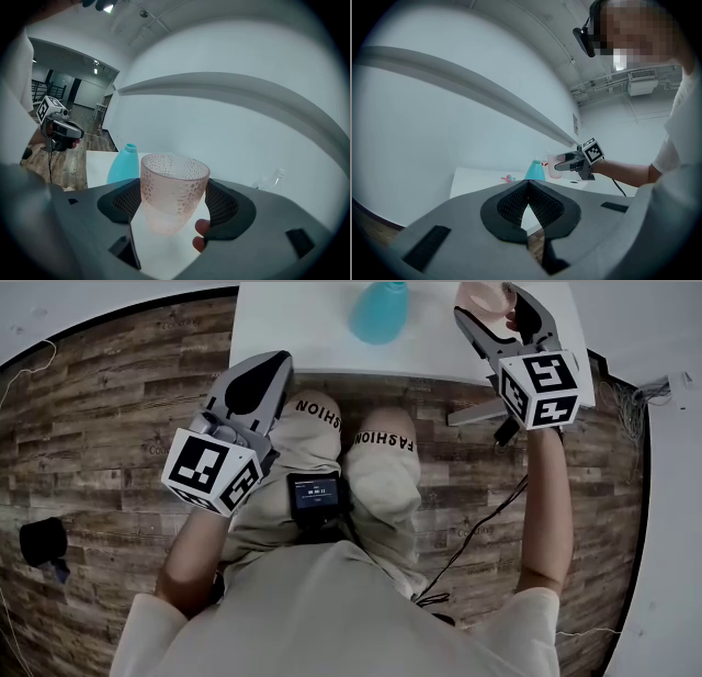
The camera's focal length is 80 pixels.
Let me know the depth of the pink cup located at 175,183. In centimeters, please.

6.0

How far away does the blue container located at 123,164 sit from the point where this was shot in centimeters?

15.0

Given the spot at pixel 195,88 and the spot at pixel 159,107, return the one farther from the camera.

spot at pixel 159,107

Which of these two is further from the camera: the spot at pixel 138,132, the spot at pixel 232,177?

spot at pixel 138,132

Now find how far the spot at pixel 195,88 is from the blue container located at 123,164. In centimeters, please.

86.5

